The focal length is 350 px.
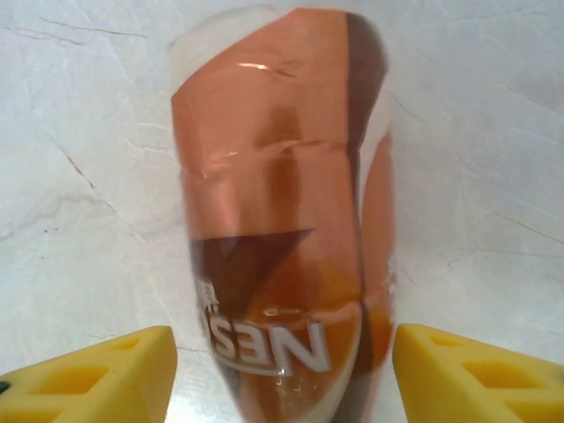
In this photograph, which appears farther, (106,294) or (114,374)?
(106,294)

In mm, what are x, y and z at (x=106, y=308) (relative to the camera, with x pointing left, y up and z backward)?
(73, -41, -145)

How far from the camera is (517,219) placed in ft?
0.42

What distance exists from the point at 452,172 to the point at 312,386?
96 mm

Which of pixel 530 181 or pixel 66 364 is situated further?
pixel 530 181

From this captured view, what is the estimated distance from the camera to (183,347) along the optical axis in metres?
0.14

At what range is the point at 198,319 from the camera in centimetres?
14.1

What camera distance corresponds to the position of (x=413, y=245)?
133 mm

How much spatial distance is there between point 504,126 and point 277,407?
125 mm

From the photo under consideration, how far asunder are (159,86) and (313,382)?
4.85 inches

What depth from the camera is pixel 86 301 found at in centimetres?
14.6

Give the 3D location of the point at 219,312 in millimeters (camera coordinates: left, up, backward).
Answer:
(13, -23, -79)

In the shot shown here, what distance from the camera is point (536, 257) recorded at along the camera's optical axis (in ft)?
0.42

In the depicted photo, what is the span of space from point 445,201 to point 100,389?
12.4 centimetres

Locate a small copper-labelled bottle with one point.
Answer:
(283,219)

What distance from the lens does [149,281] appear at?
0.470 feet

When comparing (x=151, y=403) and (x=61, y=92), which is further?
(x=61, y=92)

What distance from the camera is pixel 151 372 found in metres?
0.08
